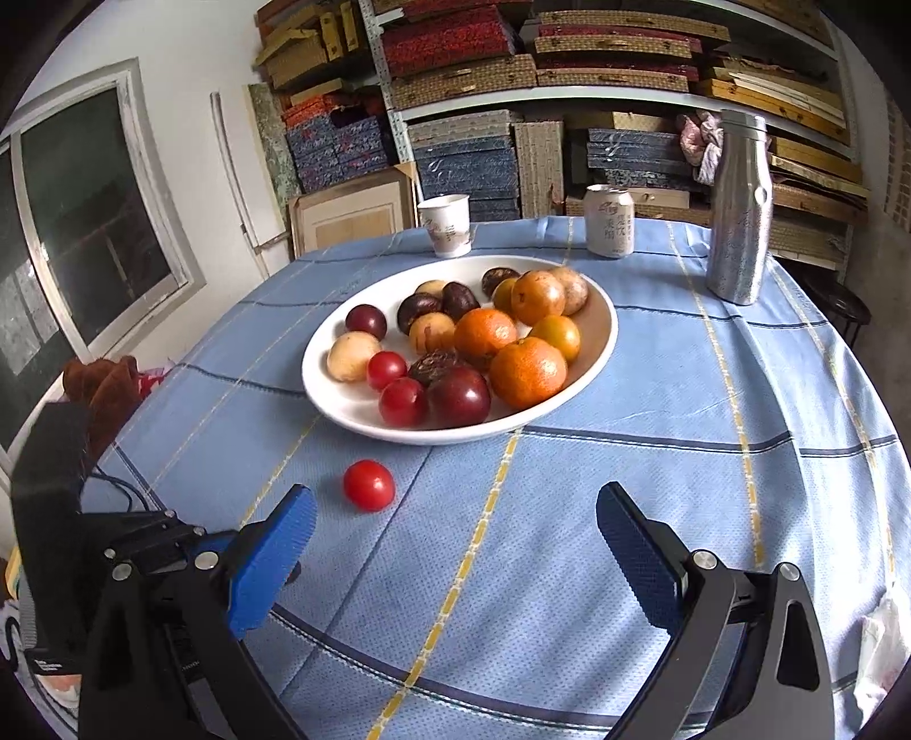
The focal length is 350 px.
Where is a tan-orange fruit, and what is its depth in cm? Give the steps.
Position in the image: (529, 368)
Edge pixels: (492, 389), (562, 354)
Size in the image = √((562 − 492)² + (389 − 354)²) = 78 px
Real size ≈ 4.7 cm
Depth = focal length × real size ÷ size in the image = 350 × 4.7 ÷ 78 = 21.1 cm
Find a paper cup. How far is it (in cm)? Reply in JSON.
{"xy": [444, 217], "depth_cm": 44.0}
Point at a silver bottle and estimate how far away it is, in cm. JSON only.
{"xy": [741, 245], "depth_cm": 25.0}
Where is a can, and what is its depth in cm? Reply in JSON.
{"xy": [608, 206], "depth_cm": 35.3}
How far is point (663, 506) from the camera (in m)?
0.16
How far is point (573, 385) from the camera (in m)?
0.19
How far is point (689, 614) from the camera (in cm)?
4.8
